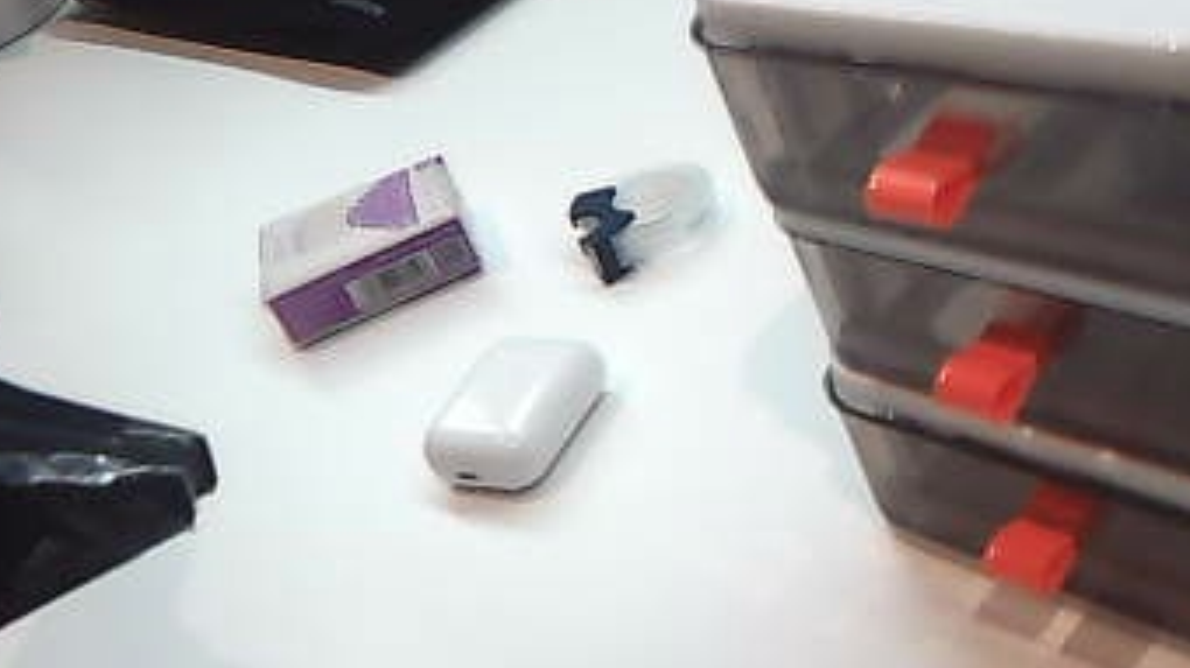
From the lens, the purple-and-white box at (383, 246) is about 55.9 cm away.
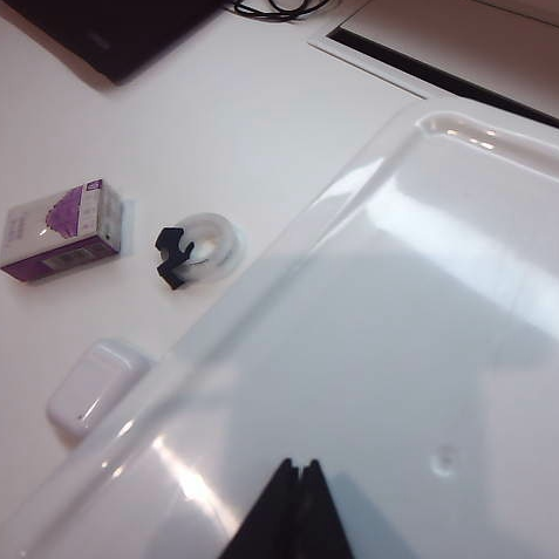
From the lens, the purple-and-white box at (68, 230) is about 36.6 cm away.
